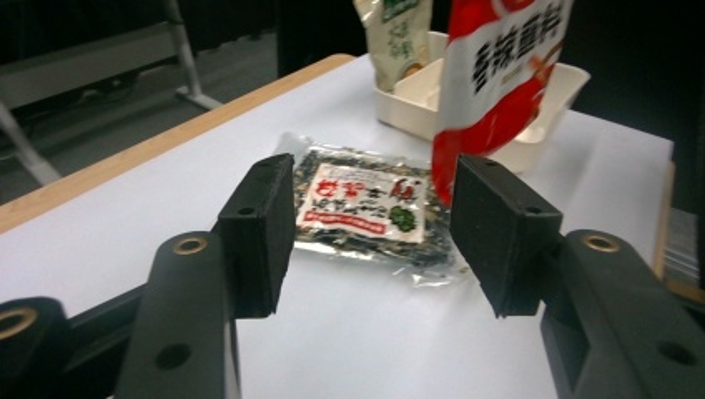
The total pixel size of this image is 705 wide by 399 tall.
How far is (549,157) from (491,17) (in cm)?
32.0

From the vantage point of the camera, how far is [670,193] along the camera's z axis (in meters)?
0.42

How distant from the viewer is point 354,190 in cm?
37.5

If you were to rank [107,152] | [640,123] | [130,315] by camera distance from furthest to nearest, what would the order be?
[107,152] > [640,123] > [130,315]

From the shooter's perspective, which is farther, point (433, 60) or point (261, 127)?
point (433, 60)

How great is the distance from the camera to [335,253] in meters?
0.32

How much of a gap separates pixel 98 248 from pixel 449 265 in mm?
319

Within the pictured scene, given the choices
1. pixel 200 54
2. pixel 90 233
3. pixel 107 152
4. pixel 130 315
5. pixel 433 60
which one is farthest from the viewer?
pixel 200 54

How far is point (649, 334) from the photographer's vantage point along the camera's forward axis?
5.1cm

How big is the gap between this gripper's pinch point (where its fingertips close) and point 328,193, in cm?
26.4

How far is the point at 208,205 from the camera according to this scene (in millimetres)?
376

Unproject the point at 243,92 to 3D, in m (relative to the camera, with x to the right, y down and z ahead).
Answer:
(-0.600, -0.593, 1.985)

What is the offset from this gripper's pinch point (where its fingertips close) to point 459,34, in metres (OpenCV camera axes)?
(0.052, -0.083, 0.083)

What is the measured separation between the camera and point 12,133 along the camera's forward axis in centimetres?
134.1

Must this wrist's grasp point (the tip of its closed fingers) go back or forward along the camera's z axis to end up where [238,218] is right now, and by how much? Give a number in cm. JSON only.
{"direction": "back", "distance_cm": 3.1}

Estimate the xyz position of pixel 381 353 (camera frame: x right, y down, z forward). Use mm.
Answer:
(22, 113, 266)

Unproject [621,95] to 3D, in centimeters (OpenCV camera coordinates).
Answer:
(47.5, -18.5, 63.3)

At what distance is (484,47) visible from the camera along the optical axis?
0.685ft

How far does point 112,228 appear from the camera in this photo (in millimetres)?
348

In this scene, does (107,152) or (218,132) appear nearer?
(218,132)

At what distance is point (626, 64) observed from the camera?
0.61 metres

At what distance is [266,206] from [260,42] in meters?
2.84

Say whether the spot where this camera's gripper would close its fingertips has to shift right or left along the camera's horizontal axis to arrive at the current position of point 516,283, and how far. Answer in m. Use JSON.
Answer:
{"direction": "right", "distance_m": 0.032}

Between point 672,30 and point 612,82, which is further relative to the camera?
point 612,82

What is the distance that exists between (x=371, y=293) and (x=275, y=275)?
0.755 feet

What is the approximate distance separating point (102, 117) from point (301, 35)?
1.08 metres

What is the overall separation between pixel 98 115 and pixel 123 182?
175.8 cm
